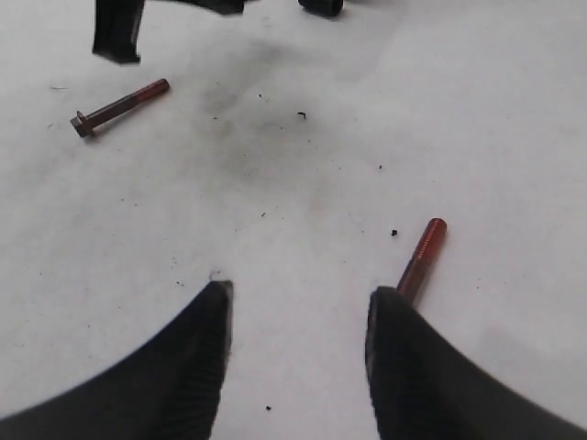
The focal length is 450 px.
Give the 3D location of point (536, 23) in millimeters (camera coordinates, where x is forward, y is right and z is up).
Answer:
(322, 170, 126)

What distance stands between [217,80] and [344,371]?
0.237 metres

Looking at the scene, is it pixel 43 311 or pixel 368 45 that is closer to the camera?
pixel 43 311

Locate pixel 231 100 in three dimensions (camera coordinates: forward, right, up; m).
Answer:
(0.332, -0.049, 0.074)

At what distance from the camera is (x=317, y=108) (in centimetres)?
31.1

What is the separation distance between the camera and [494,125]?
0.906 ft

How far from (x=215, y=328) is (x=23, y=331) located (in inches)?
8.45

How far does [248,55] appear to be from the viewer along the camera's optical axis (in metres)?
0.359

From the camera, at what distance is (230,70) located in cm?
35.2

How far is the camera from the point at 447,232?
0.789ft

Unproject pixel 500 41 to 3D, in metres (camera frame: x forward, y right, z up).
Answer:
(0.317, 0.142, 0.111)

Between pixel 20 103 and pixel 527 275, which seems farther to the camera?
pixel 20 103

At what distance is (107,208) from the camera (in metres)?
0.293

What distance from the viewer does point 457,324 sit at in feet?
0.698

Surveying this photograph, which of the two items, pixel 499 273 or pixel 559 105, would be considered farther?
pixel 559 105

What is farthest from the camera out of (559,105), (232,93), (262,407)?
(232,93)

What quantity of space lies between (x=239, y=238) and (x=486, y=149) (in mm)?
155

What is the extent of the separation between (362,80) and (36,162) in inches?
9.64

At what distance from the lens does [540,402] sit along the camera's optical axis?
0.189 metres

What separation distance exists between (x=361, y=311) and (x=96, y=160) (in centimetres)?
27.3

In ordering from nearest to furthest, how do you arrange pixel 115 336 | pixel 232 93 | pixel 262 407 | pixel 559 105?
1. pixel 262 407
2. pixel 115 336
3. pixel 559 105
4. pixel 232 93

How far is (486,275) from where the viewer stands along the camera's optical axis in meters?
0.223

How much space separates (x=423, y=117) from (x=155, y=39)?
0.808 ft
